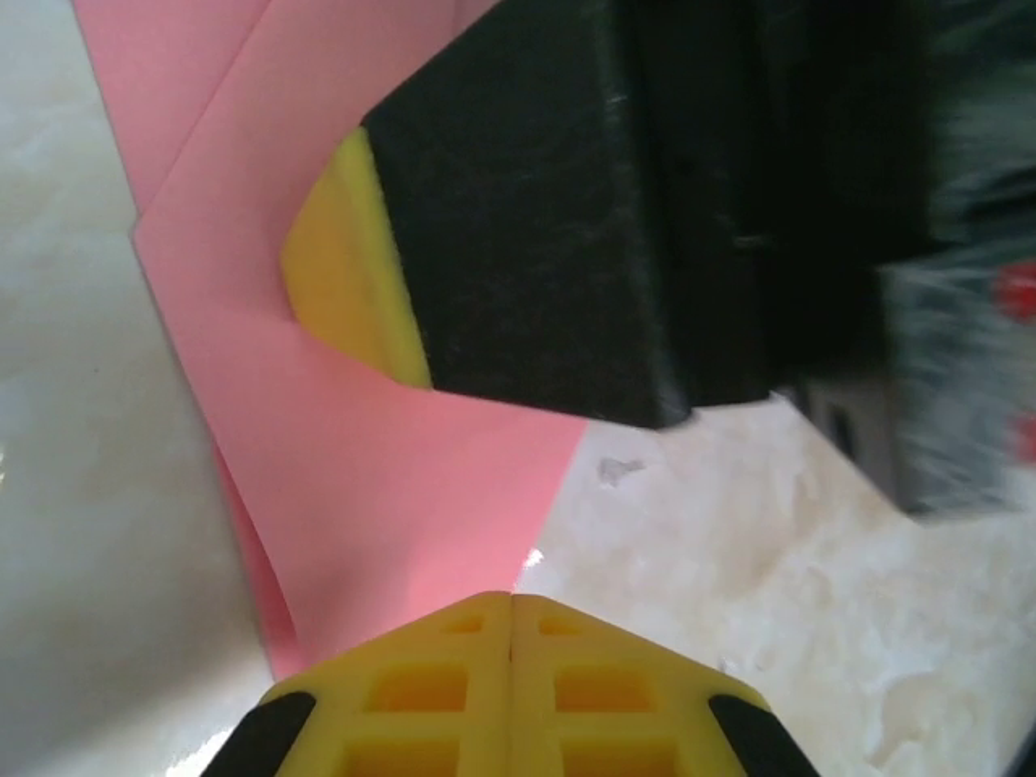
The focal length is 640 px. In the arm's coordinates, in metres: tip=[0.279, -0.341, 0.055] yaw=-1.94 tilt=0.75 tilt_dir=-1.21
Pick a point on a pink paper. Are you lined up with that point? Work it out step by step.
Pink paper: at (397, 502)
Where the gripper would land, going straight down: (401, 570)
Offset right in the image ~ -0.001 m
Offset up in the image ~ 0.014 m
Image right, in the arm's axes = (cos(yaw), sin(yaw)) = (cos(-1.94), sin(-1.94)) = (-0.361, -0.933)
Image up, in the arm's axes = (-sin(yaw), cos(yaw)) = (0.933, -0.361)
Move = offset right * image right + offset up * image up = -0.001 * (-0.361, -0.933) + 0.014 * (0.933, -0.361) = (0.013, -0.004) m
New position = tip + move = (0.279, -0.341) + (0.013, -0.004) = (0.292, -0.345) m
Distance to move = sqrt(0.013**2 + (-0.004)**2) = 0.014 m
Lined up (within 0.02 m)? 0.014 < 0.02, so yes
